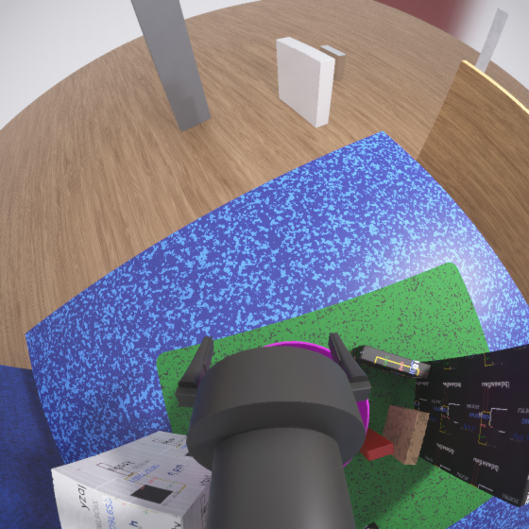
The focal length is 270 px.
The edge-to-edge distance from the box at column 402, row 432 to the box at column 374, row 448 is 0.5 in.
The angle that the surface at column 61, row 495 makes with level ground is 0 deg.
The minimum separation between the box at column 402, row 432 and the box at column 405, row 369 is 1.2 in.
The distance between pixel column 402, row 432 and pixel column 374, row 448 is 1.4 in.
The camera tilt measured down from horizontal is 68 deg.
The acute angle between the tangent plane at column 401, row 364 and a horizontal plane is 0 deg.
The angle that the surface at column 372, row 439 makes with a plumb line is 0 deg.
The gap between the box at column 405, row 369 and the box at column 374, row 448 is 2.4 in.
